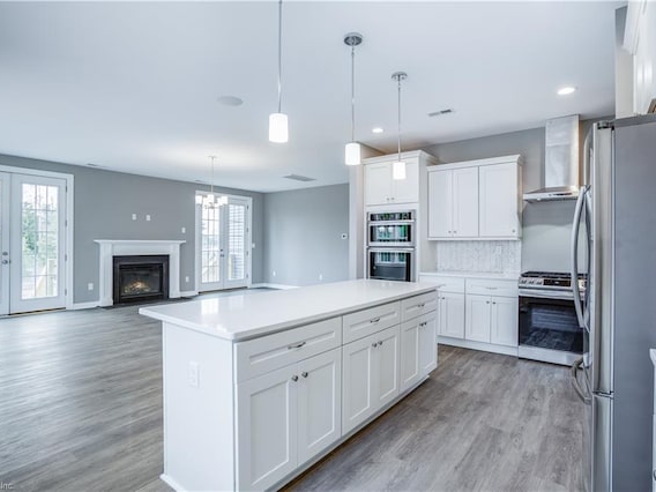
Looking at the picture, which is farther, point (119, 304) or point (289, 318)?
point (119, 304)

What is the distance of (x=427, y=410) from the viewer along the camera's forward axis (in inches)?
106

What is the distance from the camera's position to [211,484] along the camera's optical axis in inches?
65.4

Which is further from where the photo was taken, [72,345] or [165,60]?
[72,345]

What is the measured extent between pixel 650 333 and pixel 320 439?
1.65 m

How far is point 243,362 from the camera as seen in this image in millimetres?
1550

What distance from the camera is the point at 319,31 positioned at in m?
2.43

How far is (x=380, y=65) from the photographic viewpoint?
112 inches

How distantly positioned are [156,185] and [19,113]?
12.9 ft

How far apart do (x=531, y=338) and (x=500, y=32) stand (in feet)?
9.93

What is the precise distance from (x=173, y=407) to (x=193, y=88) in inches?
111

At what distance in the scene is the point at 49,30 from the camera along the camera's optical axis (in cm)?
251

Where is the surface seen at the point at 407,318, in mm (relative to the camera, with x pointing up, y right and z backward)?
(-569, 627, -2776)

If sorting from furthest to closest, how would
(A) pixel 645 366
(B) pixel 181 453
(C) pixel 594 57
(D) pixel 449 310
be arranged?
1. (D) pixel 449 310
2. (C) pixel 594 57
3. (B) pixel 181 453
4. (A) pixel 645 366

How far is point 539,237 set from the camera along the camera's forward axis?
167 inches

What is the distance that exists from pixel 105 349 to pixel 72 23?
340 cm

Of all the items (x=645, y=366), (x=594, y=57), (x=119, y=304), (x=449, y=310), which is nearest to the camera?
(x=645, y=366)

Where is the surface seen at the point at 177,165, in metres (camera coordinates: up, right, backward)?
(1.51, -2.82, -6.81)

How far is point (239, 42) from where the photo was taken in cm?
259

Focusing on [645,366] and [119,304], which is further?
[119,304]

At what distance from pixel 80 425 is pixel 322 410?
1792 mm

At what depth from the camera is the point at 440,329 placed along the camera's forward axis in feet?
14.6

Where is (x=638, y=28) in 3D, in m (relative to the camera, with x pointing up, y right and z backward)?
(1.15, 1.64, -1.81)
